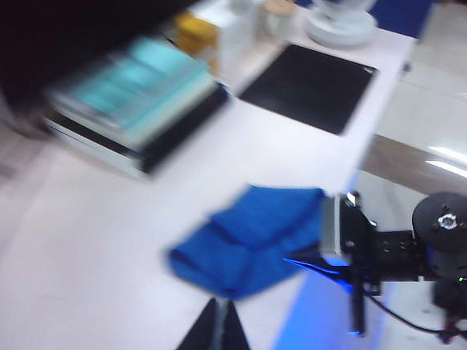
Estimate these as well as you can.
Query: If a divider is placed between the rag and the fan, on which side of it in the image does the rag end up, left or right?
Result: left
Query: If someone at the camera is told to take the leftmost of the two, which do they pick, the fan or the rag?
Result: the rag
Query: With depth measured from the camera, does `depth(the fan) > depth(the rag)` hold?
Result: yes
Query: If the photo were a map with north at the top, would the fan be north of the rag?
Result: yes
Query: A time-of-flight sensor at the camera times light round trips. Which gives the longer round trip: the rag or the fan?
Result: the fan
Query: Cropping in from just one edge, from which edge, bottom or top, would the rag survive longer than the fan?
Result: top
